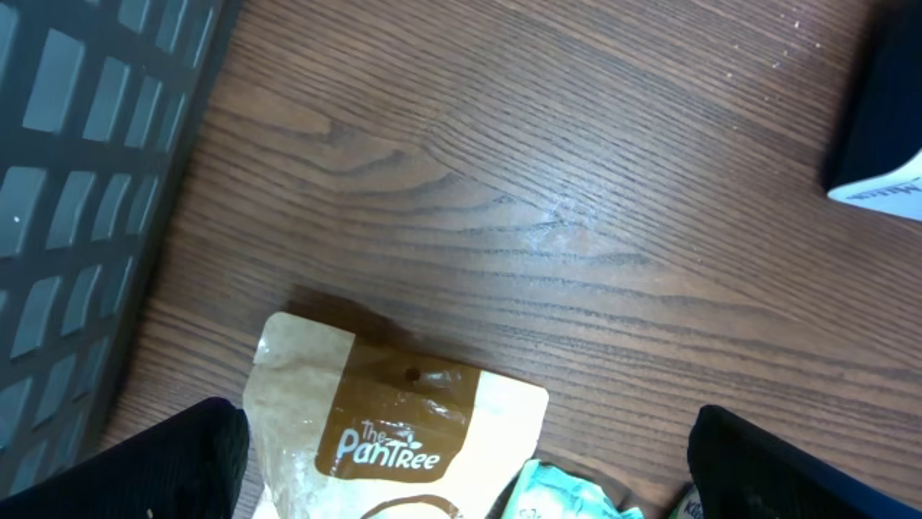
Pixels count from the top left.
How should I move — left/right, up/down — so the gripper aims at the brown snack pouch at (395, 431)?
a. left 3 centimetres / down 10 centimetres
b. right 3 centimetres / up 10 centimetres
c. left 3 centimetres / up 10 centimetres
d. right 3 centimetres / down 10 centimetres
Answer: a
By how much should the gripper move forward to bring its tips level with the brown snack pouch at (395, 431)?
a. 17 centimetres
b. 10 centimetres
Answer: b
